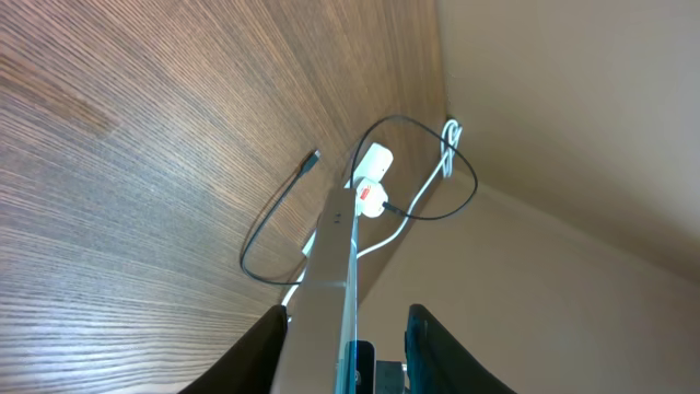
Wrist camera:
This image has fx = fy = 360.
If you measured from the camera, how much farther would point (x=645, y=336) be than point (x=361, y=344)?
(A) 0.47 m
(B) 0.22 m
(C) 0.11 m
(A) 0.47 m
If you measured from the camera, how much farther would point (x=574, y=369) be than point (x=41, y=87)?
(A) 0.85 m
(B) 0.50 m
(B) 0.50 m
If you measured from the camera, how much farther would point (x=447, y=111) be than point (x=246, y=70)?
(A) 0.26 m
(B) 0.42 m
(B) 0.42 m
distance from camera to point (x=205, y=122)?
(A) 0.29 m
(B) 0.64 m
(A) 0.29 m
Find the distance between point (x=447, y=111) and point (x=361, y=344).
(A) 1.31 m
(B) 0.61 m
(B) 0.61 m
